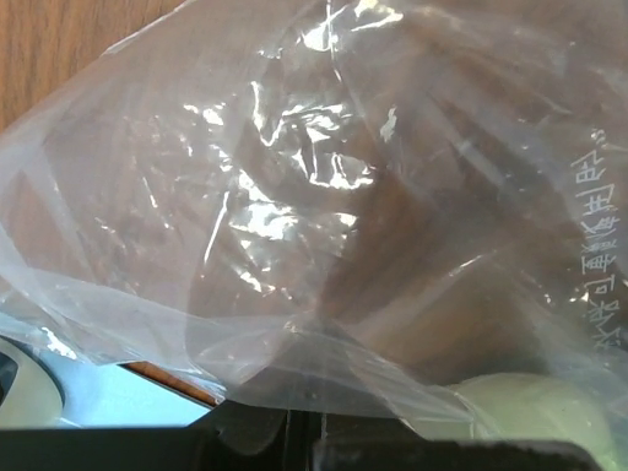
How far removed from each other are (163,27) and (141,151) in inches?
1.35

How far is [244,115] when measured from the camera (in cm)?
12.4

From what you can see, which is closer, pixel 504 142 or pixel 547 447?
pixel 547 447

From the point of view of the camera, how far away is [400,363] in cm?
15.7

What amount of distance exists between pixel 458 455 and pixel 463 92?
3.78 inches

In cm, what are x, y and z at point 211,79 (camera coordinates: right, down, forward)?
(-2.5, -3.9, 12.2)

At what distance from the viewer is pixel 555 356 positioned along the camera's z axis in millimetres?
138

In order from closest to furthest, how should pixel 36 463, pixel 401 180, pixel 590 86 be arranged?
pixel 36 463
pixel 590 86
pixel 401 180

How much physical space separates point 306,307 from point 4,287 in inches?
4.34

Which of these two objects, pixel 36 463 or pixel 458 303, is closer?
pixel 36 463

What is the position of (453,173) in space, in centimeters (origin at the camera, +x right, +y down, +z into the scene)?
(3.6, -1.6, 12.2)

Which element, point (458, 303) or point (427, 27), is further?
point (458, 303)

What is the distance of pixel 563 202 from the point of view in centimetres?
11.9

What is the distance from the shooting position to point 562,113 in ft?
0.354

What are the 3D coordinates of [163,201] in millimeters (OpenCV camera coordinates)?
(-44, -10, 144)

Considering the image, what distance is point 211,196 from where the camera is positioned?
139 mm

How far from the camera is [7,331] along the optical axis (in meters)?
0.194

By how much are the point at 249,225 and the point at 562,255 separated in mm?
88

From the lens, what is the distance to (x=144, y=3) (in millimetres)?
117

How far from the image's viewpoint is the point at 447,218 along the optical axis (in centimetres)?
12.9

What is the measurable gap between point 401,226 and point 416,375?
2.20 inches

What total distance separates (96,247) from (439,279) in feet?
0.360

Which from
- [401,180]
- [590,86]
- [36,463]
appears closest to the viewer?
[36,463]
